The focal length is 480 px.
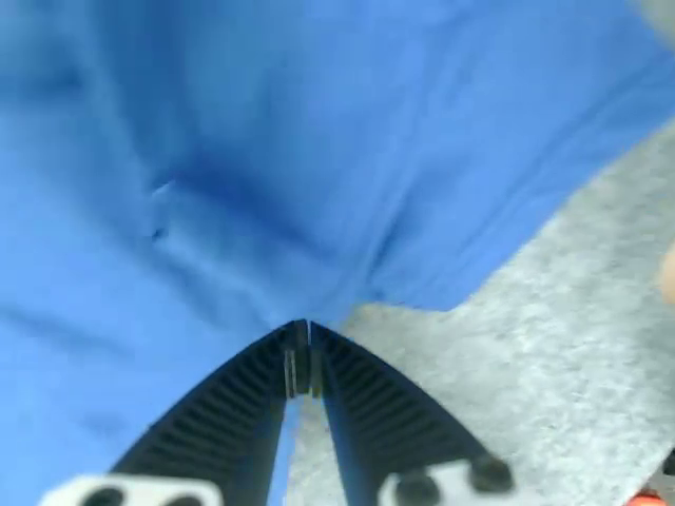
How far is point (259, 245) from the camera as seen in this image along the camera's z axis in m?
0.154

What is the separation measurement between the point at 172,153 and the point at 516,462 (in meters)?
0.197

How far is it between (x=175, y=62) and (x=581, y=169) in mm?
134

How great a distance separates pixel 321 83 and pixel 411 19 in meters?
0.031

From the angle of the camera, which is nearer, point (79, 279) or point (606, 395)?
point (79, 279)

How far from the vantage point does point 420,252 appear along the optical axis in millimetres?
165

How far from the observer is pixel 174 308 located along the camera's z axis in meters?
0.174

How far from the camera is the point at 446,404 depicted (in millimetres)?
206

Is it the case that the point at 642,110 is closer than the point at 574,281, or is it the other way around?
the point at 642,110

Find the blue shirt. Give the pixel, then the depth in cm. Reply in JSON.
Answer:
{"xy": [265, 158], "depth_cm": 15.3}

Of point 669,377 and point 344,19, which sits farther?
point 669,377

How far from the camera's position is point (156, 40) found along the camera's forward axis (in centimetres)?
13.7

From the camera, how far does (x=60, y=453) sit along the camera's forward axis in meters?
0.206

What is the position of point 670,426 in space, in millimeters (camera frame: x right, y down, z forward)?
(147, 76, 210)

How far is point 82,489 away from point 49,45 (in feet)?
0.393

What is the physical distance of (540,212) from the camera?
167 millimetres

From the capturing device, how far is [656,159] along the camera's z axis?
0.160 meters

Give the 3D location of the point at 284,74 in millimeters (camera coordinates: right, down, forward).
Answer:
(-16, -54, 143)
